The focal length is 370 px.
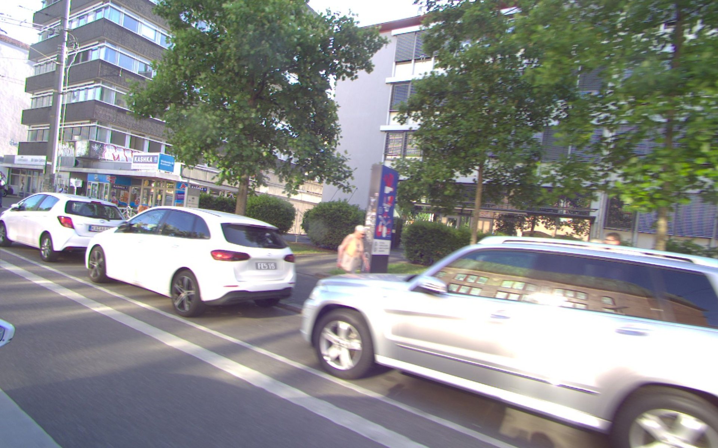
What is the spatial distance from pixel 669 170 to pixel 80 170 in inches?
1297

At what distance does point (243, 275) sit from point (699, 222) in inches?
836

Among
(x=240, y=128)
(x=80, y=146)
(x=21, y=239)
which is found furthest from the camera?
(x=80, y=146)

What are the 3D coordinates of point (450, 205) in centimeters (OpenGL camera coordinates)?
(316, 95, -1291)

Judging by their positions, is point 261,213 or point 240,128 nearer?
point 240,128

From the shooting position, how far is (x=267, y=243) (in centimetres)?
573

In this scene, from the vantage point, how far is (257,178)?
13609 mm

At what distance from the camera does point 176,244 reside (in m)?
5.53

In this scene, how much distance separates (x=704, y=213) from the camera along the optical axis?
17206mm

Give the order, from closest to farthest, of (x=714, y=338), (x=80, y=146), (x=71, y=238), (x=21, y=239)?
1. (x=714, y=338)
2. (x=71, y=238)
3. (x=21, y=239)
4. (x=80, y=146)

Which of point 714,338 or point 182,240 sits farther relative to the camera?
point 182,240

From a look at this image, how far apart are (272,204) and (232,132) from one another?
724cm

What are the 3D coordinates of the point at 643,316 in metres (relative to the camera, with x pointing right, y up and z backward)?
(2.15, -0.61, -2.81)

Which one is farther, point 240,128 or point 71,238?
point 240,128

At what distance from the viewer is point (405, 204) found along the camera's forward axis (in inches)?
491

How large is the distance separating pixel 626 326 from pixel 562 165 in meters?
7.23

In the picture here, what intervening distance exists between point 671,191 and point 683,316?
239 inches

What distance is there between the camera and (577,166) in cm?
925

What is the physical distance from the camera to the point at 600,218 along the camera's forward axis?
63.5 ft

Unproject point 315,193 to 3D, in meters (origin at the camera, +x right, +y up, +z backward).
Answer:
(-4.28, 3.64, -34.60)

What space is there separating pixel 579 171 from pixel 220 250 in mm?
8008

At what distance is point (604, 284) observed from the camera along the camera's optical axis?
2917 millimetres

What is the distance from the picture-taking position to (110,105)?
29216 millimetres
